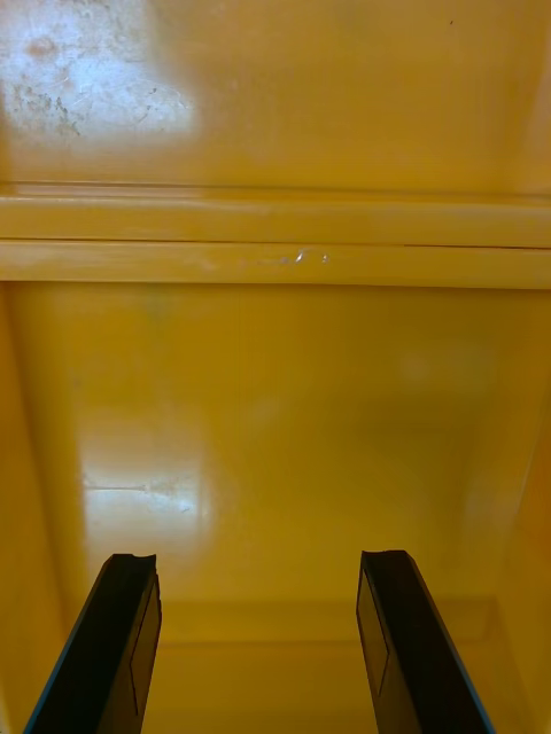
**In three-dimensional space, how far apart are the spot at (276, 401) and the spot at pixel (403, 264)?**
11.7 cm

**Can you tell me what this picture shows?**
Two dark gripper fingers reach in from the bottom edge toward a glossy, scuffed yellow-orange surface with raised ledges and what looks like an empty recess.

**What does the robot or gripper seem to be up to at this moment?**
Facing an empty compartment, holding nothing

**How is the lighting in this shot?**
Light reflects off the glossy surface in pale, hazy patches, while other areas are dimmer.

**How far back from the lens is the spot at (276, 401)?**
25.8 cm

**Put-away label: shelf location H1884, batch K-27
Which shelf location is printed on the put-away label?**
The label gives the shelf location as H1884.

